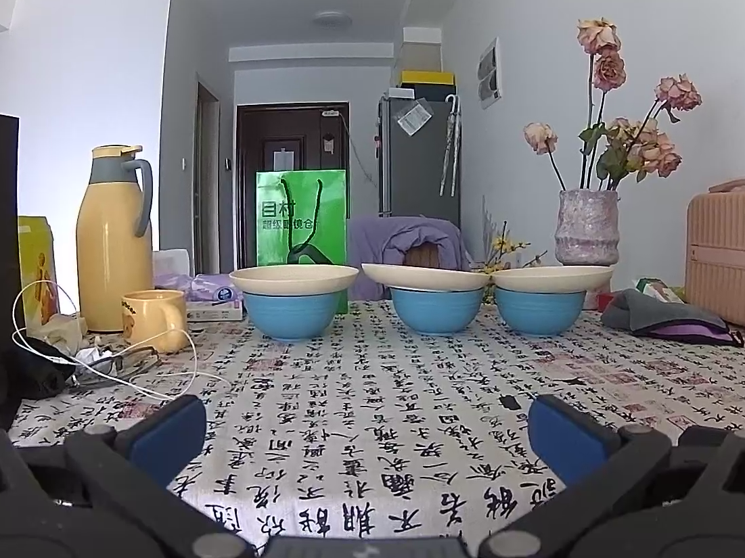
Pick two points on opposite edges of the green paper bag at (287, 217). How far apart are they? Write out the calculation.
True size ≈ 16.7 cm
Edges: (256, 217), (346, 217)
Apparent size = 346 - 256 = 90 px
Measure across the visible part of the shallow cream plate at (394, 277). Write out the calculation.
True size ≈ 17.7 cm
Edges: (366, 274), (487, 284)
Apparent size = sqrt((487 - 366)^2 + (284 - 274)^2) = 121 px
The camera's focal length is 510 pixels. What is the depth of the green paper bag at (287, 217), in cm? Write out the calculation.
Distance = focal length * true size / apparent size = 510 * 16.7 / 90 = 94.6 cm
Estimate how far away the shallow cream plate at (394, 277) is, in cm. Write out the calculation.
Distance = focal length * true size / apparent size = 510 * 17.7 / 121 = 74.6 cm
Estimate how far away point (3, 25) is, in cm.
264.5
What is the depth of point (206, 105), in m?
4.18
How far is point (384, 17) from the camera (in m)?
3.99
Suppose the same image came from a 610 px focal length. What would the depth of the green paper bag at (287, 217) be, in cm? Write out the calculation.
Distance = focal length * true size / apparent size = 610 * 16.7 / 90 = 113.2 cm
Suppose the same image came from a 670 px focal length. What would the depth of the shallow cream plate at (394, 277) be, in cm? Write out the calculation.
Distance = focal length * true size / apparent size = 670 * 17.7 / 121 = 98.0 cm
